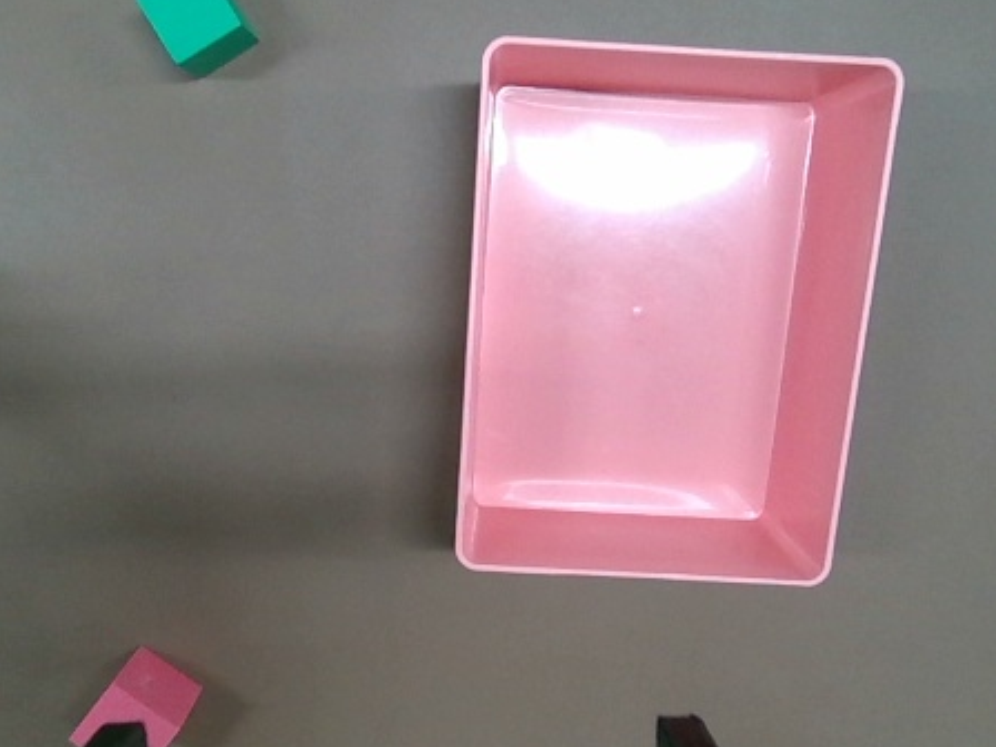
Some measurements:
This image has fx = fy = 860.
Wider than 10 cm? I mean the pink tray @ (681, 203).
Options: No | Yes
Yes
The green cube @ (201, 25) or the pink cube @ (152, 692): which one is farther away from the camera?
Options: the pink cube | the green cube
the pink cube
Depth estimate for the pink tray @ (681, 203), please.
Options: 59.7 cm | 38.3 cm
59.7 cm
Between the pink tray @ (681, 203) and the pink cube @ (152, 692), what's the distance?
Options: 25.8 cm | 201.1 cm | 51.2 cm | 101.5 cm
51.2 cm
